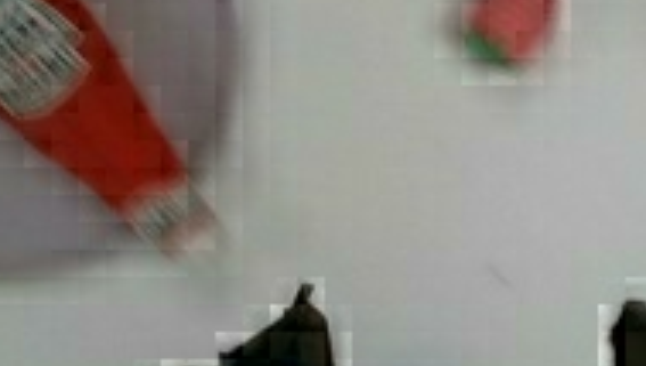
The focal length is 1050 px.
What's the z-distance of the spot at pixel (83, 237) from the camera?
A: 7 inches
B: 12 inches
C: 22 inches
C

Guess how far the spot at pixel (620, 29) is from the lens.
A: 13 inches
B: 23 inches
B

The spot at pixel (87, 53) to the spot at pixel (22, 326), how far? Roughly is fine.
6 inches.

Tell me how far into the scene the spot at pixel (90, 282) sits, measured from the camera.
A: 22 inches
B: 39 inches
A

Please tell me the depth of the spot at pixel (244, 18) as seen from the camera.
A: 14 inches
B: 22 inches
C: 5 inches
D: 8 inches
B

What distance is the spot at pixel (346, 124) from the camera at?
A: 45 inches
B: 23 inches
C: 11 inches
B

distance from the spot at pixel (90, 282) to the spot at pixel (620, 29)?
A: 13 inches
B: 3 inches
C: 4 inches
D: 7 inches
A

